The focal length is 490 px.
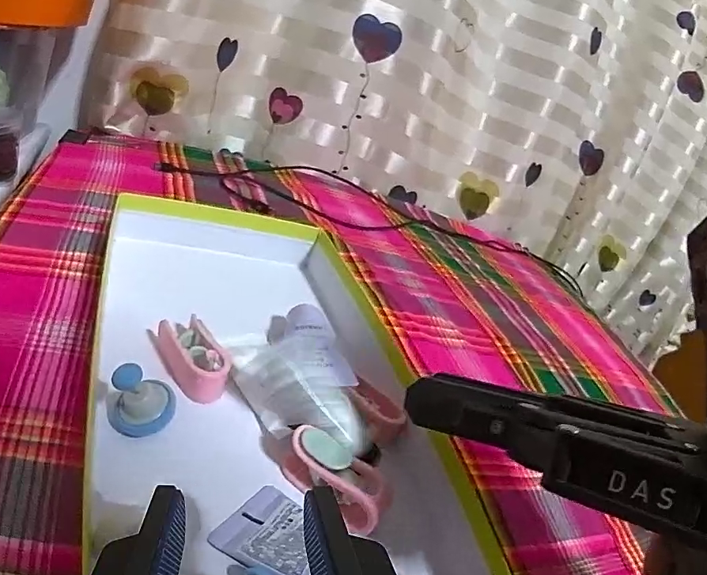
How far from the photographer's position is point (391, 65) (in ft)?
1.975

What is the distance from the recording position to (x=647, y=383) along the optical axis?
0.545m

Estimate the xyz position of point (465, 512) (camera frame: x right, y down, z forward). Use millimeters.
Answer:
(51, 91, 187)

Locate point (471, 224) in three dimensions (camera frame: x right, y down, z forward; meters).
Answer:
(0.198, -0.108, 0.795)

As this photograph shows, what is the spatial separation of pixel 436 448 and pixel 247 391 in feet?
0.303

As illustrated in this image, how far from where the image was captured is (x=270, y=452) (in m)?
0.203

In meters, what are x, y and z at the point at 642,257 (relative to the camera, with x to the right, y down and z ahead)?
(0.666, -0.096, 0.978)

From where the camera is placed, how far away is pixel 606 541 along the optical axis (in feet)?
0.828

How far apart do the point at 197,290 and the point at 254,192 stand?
0.234m

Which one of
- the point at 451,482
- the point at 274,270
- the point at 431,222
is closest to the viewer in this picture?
the point at 451,482

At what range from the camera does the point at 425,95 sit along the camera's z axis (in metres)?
0.639

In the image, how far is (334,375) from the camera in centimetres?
23.2

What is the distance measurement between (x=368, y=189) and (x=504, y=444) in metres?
0.578

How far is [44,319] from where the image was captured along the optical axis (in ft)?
0.712

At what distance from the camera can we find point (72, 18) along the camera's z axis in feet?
1.212

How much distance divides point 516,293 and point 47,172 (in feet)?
1.721

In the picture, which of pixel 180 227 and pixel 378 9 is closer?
pixel 180 227

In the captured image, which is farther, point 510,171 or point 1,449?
point 510,171

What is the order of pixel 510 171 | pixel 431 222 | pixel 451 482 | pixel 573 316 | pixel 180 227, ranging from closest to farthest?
1. pixel 451 482
2. pixel 180 227
3. pixel 573 316
4. pixel 431 222
5. pixel 510 171

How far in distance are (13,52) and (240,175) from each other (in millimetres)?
283

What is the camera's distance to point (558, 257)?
926mm

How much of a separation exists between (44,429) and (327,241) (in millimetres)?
237

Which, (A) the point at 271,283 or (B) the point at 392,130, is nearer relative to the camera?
(A) the point at 271,283
